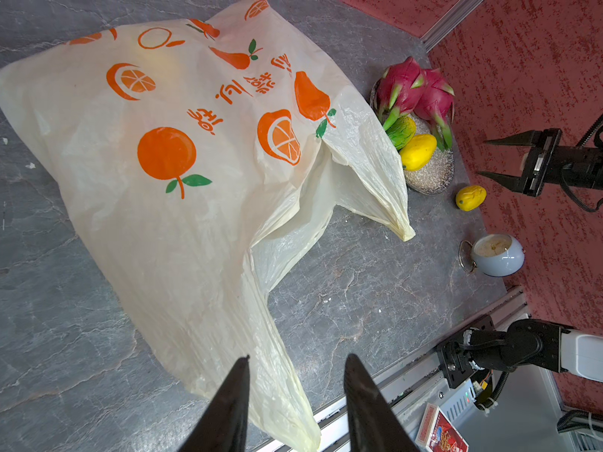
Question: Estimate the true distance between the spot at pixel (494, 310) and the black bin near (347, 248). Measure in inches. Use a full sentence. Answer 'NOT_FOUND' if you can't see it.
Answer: NOT_FOUND

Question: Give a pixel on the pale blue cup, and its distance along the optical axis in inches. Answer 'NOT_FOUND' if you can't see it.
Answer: (498, 255), 20.6in

